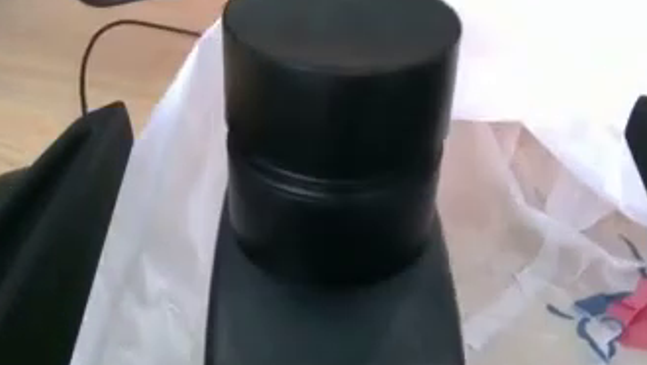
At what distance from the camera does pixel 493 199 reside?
0.25m

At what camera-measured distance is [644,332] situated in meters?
0.22

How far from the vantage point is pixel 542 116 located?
246mm

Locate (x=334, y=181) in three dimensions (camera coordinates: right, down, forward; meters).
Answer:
(0.001, 0.000, 0.082)

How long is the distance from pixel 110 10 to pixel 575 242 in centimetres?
32.0

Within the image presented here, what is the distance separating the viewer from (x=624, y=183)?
0.24 metres

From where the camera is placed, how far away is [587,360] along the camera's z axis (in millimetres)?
209

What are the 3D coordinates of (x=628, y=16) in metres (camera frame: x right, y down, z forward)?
(0.114, -0.062, 0.236)

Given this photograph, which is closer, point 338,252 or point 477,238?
point 338,252

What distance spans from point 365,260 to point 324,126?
23mm

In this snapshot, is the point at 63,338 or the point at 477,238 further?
the point at 477,238

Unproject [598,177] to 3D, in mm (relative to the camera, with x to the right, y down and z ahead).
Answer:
(104, -2, 241)

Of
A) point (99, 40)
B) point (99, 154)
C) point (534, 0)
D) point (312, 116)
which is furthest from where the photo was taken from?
point (99, 40)

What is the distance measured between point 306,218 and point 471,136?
188 millimetres

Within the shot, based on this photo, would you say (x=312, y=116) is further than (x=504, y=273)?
No

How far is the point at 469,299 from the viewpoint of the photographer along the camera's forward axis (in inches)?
8.92

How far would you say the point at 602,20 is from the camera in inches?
9.32

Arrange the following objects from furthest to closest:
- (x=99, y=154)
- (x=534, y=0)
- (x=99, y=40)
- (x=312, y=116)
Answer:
(x=99, y=40)
(x=534, y=0)
(x=99, y=154)
(x=312, y=116)

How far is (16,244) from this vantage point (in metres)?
0.09

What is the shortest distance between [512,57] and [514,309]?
0.09m

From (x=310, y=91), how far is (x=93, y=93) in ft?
0.96

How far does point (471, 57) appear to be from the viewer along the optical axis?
0.24 metres

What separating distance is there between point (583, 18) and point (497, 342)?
0.401 ft
